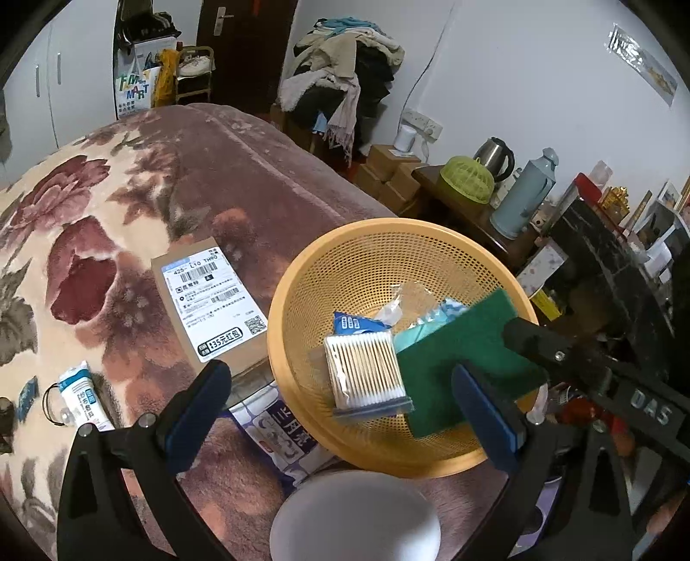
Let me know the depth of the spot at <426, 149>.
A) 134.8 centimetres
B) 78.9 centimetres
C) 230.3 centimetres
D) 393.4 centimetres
A
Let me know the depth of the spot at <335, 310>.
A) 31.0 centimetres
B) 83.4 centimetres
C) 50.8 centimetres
A
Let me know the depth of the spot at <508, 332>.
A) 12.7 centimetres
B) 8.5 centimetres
A
